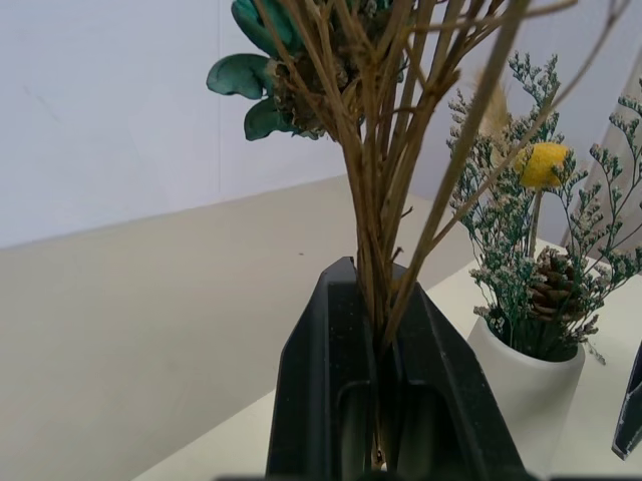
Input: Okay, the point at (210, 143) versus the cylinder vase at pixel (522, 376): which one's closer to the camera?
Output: the cylinder vase at pixel (522, 376)
